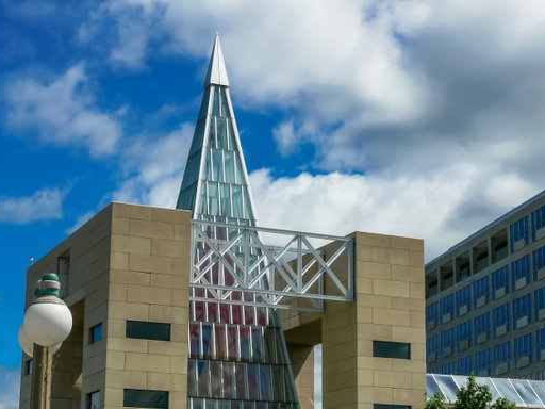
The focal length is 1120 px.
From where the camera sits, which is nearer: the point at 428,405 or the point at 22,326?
the point at 22,326

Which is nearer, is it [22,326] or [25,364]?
[22,326]

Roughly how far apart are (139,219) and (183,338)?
5269 mm

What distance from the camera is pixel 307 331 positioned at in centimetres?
5719

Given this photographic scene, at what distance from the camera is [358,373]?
48629 mm

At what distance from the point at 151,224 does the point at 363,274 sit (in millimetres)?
9940

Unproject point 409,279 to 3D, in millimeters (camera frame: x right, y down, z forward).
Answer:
(6257, 3433, 51256)

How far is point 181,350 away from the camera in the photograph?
153 ft

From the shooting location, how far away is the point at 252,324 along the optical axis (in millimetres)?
54905

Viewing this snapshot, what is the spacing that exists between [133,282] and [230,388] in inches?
332

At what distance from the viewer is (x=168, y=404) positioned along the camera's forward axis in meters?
45.7

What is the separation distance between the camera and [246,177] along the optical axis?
63.8m

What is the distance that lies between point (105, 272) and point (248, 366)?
10.1m

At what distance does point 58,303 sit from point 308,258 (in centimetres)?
4025

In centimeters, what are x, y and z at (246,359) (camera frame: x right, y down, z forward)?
(-124, 737, 5331)

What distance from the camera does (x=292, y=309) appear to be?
176ft

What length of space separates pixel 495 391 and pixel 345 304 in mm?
16011

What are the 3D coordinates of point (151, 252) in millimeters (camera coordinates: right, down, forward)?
(-5051, 2025, 46839)

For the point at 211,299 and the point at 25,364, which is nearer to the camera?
the point at 211,299

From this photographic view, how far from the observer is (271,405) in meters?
52.5

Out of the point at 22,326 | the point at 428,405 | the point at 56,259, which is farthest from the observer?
the point at 56,259

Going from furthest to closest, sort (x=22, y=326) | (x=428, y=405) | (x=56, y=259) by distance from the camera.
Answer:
(x=56, y=259), (x=428, y=405), (x=22, y=326)

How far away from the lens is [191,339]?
52528mm
